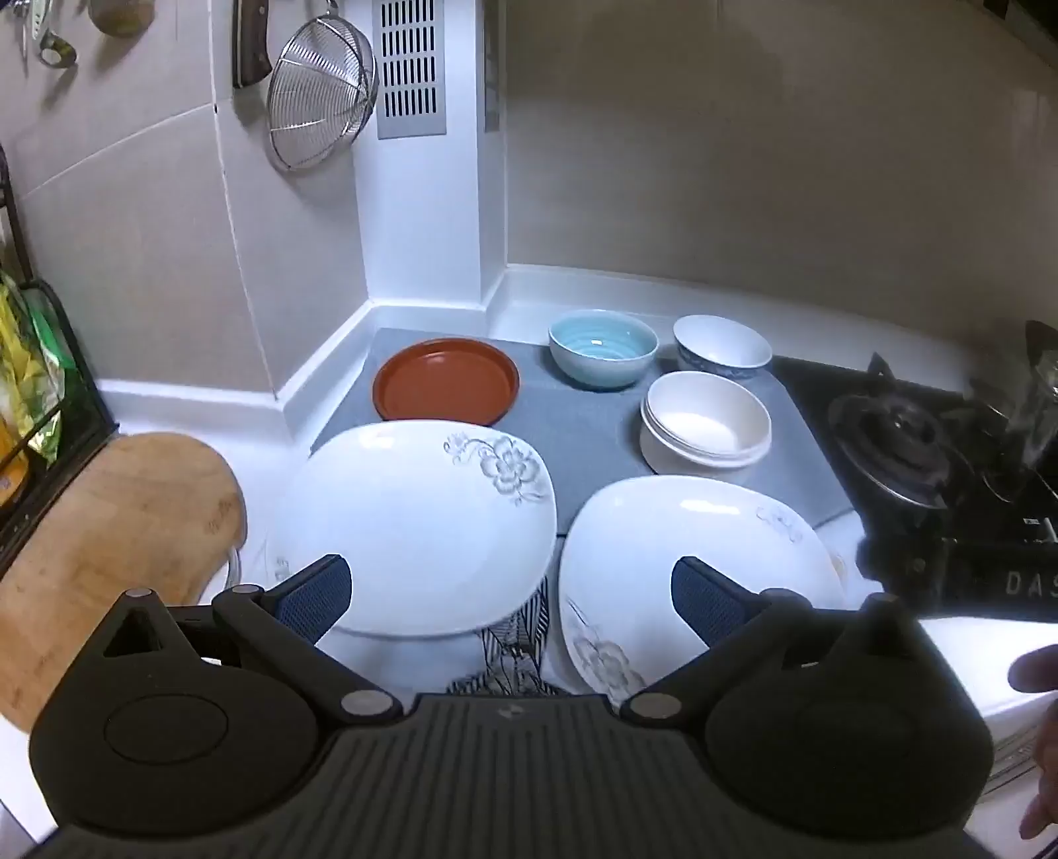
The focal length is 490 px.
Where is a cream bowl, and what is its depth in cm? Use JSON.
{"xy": [704, 423], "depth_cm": 44.9}
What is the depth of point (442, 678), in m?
0.269
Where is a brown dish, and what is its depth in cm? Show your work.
Pixel: (446, 383)
Opposite edges: (375, 376), (519, 384)
Size in pixels = √((519 - 375)² + (384 - 376)²) = 144 px
Physical size ≈ 14.6 cm
Distance from the camera = focal length · physical size / size in pixels = 490 · 14.6 / 144 = 49.7 cm
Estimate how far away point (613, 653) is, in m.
0.274
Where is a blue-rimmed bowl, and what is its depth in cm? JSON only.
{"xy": [721, 346], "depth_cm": 50.2}
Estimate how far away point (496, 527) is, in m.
0.363
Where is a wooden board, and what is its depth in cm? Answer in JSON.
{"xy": [113, 536], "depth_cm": 32.7}
